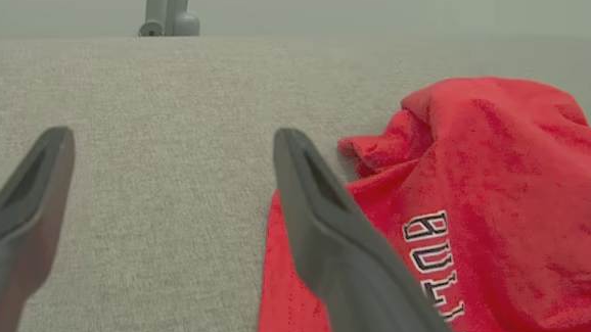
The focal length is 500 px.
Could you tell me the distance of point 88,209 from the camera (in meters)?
0.238

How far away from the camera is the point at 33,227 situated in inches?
2.85

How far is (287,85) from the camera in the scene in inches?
15.06

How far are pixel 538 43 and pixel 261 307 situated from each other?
0.484 m

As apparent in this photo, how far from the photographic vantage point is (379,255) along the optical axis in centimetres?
8.1

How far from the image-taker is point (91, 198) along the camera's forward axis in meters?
0.243

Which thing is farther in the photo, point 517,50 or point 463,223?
point 517,50

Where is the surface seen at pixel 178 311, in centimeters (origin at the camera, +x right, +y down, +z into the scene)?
(-4.9, 6.2, 21.4)

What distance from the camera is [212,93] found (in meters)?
0.349

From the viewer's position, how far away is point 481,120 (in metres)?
0.254

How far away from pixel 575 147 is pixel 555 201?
4.9 cm

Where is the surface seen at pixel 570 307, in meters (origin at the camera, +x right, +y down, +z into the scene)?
(0.107, 0.056, 0.239)

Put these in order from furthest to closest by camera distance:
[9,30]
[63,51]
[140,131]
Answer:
[9,30]
[63,51]
[140,131]

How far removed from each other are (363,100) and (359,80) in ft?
0.114

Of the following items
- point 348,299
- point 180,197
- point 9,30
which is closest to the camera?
point 348,299

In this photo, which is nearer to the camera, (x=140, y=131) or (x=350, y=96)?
(x=140, y=131)

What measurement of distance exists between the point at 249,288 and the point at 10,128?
16.7 cm

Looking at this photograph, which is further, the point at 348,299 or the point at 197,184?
the point at 197,184

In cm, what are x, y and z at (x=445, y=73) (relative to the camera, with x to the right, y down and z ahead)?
(12.1, -7.9, 45.6)

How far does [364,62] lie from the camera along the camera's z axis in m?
0.446

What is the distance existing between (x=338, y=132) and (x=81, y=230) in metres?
0.180

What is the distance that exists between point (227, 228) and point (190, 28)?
1.862 feet

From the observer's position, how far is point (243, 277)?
23.7 centimetres
